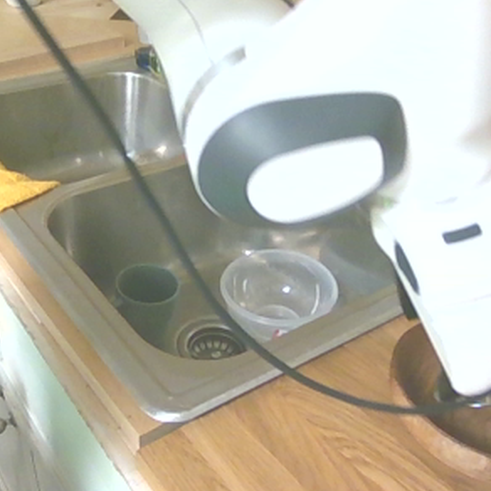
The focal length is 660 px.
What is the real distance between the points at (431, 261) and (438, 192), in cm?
3.9
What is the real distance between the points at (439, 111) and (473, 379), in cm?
16.8
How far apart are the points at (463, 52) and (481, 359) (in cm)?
17.8
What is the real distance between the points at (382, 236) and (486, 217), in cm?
5.8
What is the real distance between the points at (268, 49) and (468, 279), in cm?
16.5
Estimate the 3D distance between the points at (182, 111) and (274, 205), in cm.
7.7
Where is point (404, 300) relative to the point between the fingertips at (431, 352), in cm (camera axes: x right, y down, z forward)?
-1.7, -4.2, 1.3
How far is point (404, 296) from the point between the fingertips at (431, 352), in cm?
5.0
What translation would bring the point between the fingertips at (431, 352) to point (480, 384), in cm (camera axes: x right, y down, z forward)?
-3.0, 0.0, -14.3
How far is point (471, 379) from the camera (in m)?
0.397
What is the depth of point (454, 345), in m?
0.380
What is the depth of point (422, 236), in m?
0.374
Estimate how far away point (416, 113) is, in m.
0.331
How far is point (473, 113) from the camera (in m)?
0.334
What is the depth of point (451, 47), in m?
0.308
